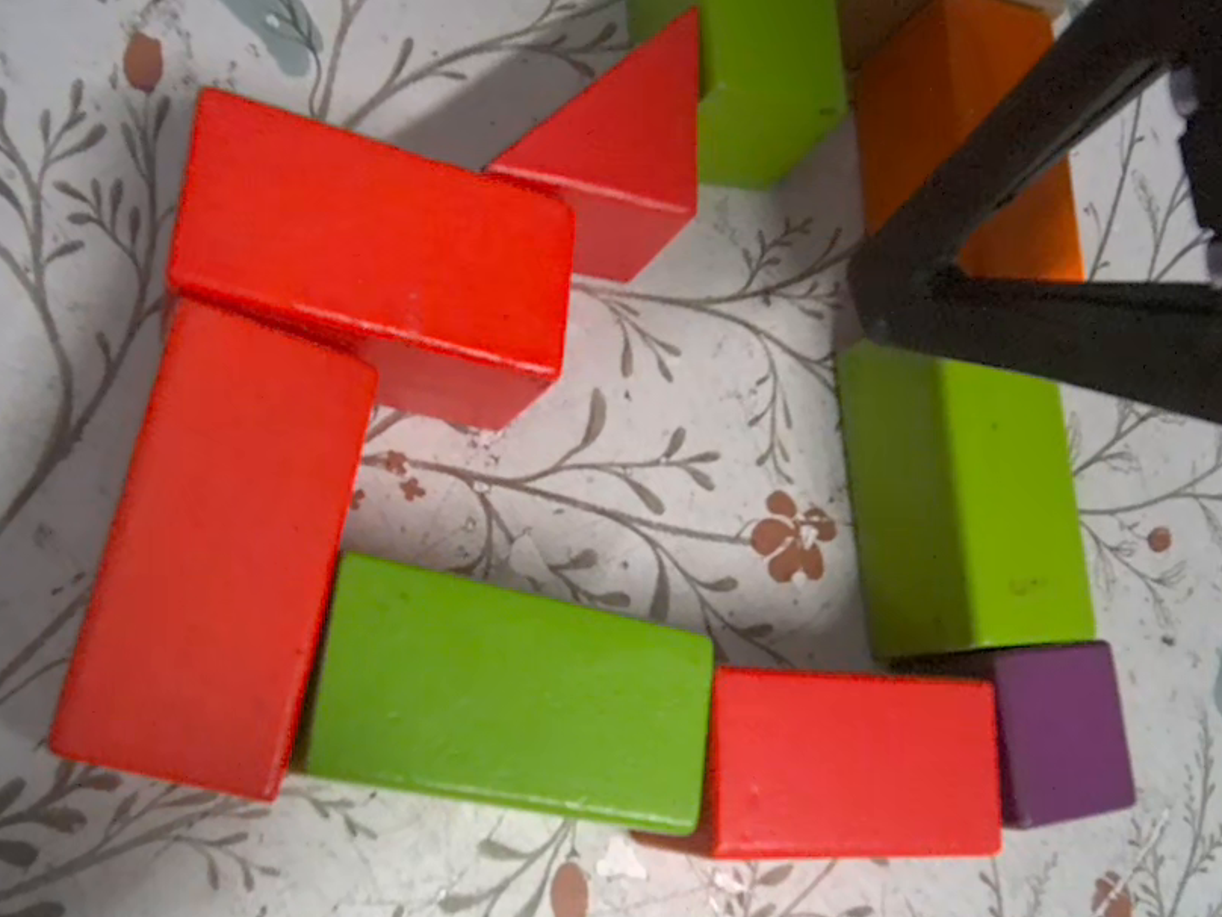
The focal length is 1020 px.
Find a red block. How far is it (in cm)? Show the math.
Location: (406, 256)
Edge pixels: (181, 210), (565, 329)
Span in pixels = √((565 - 181)² + (329 - 210)²) = 402 px
True span ≈ 5.8 cm
Depth = focal length × true span / span in pixels = 1020 × 5.8 / 402 = 14.7 cm
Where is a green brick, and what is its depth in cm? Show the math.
Location: (507, 698)
Edge pixels: (320, 662), (704, 739)
Span in pixels = √((704 - 320)² + (739 - 662)²) = 392 px
True span ≈ 5.9 cm
Depth = focal length × true span / span in pixels = 1020 × 5.9 / 392 = 15.4 cm
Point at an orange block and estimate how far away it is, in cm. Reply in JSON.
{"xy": [930, 87], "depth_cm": 20.7}
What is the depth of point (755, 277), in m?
0.212
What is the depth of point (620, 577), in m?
0.190
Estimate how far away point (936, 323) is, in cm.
17.4
